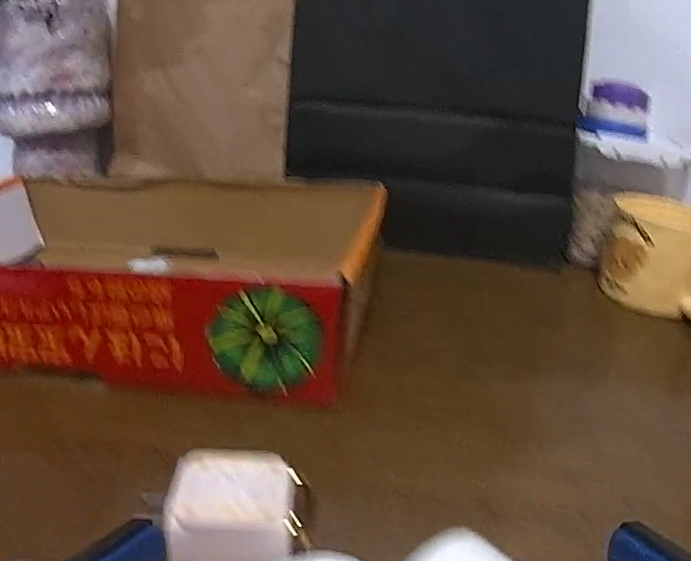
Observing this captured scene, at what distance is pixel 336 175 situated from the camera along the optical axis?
0.609 metres

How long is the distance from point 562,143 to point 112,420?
1.382ft

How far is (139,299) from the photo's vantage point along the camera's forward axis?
1.110ft

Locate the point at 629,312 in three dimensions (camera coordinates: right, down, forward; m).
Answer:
(0.222, 0.021, 0.504)

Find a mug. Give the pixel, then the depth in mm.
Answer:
[667, 254], 485 mm

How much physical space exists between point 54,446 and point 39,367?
2.95 inches

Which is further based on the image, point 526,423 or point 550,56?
point 550,56

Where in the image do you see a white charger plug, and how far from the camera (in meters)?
(231, 515), 0.220 meters

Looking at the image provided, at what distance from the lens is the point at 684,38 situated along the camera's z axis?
23.81 inches

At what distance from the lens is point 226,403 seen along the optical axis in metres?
0.351

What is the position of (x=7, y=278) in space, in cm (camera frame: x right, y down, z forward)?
(-18.5, -0.6, 34.3)

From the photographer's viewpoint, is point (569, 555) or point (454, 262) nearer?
point (569, 555)

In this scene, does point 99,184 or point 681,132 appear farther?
point 681,132

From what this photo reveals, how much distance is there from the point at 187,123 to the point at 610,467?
52.4 centimetres

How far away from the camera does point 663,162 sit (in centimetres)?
54.0

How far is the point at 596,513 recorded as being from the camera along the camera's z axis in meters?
0.274

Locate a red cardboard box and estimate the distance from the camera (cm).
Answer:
(103, 327), 34.8 cm

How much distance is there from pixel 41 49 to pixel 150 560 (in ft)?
2.099

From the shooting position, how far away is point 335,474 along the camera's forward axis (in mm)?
297

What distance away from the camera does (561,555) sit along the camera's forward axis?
24.9 centimetres
